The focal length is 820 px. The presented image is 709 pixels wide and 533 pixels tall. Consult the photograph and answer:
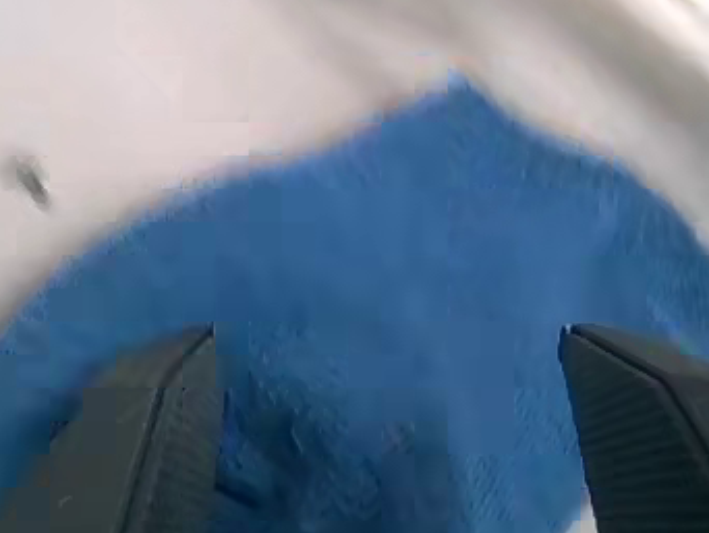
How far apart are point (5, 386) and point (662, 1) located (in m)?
0.319

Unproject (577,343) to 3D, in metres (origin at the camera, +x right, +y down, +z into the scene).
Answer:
(0.027, 0.009, 0.101)

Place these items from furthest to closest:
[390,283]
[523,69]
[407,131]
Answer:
1. [523,69]
2. [407,131]
3. [390,283]

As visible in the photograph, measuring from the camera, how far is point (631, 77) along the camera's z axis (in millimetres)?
267

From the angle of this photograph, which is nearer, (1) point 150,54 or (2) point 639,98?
(1) point 150,54

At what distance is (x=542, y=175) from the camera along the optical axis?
7.35 inches

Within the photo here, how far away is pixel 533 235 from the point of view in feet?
0.567

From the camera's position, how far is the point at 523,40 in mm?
240

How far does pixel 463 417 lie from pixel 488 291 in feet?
0.120

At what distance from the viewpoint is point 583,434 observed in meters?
0.099

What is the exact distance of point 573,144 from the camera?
0.216 metres

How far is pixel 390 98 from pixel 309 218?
2.30 inches

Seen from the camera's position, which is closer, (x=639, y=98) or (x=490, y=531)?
(x=490, y=531)

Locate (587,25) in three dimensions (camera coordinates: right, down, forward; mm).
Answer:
(77, -80, 275)

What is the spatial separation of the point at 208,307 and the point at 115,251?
0.016 metres

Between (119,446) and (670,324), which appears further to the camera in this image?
(670,324)

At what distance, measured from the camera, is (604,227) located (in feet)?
0.613

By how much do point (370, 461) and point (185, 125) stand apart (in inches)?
2.71

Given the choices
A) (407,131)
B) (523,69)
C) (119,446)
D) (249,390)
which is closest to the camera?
(119,446)

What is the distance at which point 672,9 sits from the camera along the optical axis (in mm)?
337

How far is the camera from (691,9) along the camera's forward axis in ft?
1.146

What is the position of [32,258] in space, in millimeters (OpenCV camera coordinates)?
(-44, -1, 109)

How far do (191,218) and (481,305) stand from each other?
55mm
